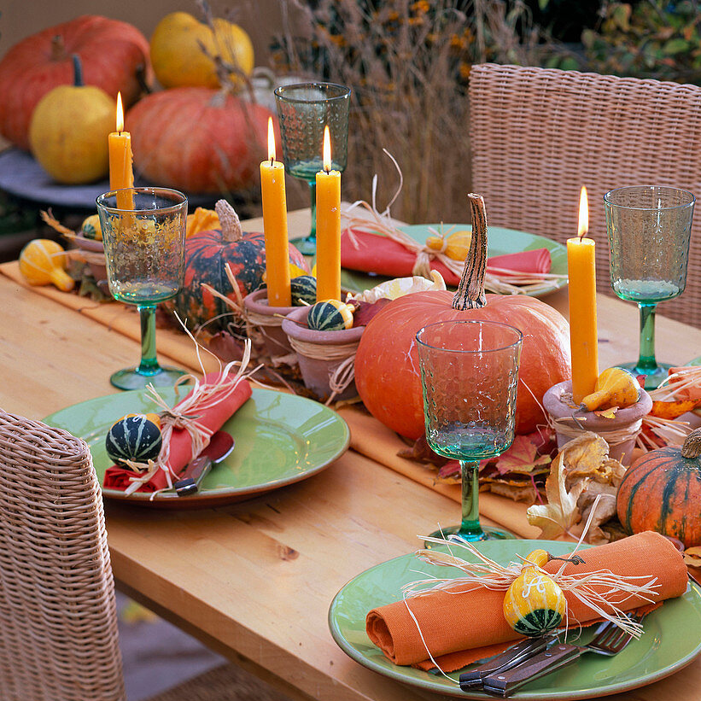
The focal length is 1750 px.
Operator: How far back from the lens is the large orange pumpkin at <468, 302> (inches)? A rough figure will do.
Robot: I'd say 59 inches.
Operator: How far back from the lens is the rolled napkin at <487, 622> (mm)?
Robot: Roughly 1212 millimetres.
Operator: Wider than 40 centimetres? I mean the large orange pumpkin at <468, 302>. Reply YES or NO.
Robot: NO.
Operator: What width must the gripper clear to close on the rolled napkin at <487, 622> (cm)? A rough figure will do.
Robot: Approximately 6 centimetres.
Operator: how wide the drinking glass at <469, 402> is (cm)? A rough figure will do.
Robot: About 7 centimetres, judging by the image.
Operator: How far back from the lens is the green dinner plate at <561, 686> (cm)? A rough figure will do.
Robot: The green dinner plate at <561, 686> sits about 118 centimetres away.
